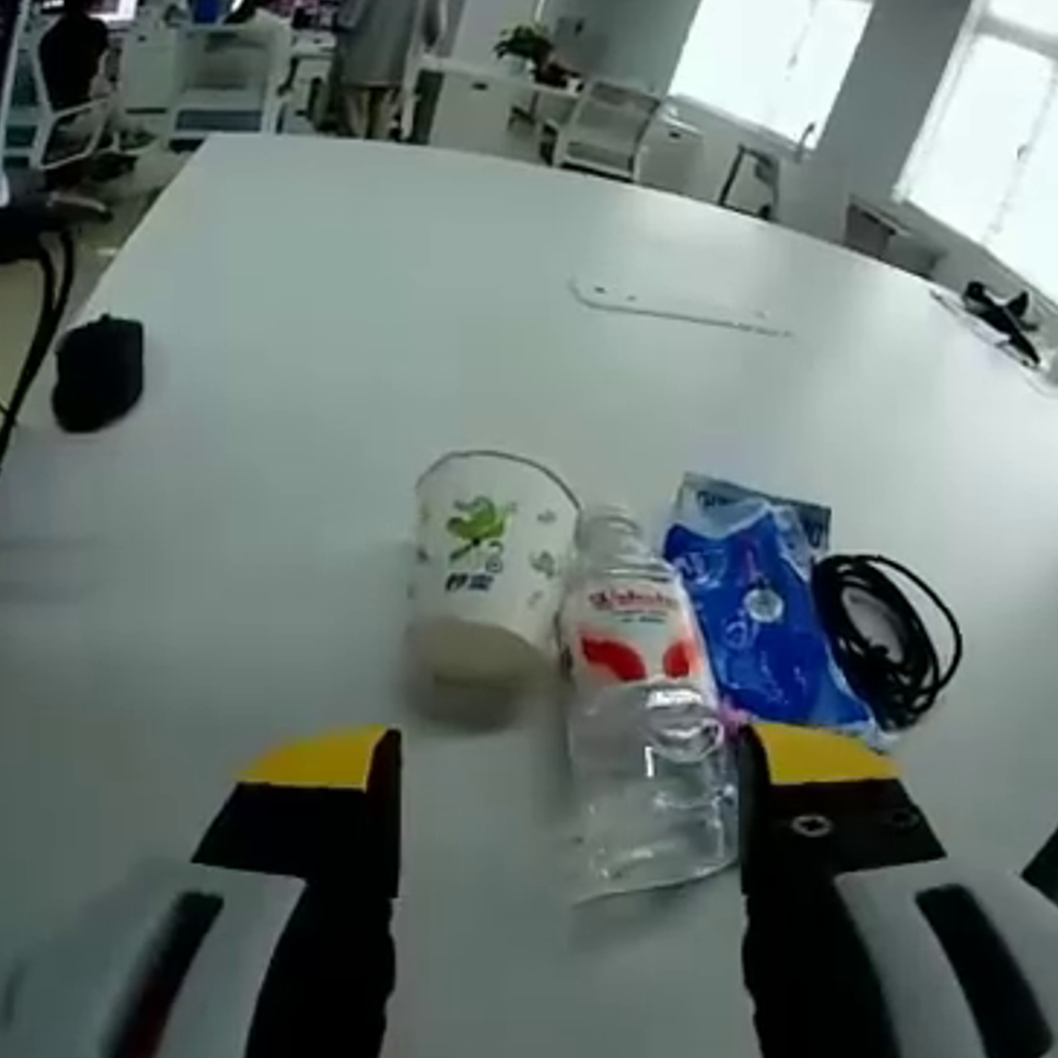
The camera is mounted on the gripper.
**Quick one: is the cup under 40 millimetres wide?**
no

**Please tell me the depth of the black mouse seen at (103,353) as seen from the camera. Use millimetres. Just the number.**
275

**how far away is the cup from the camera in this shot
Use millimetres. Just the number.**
232

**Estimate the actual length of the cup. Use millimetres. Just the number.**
93

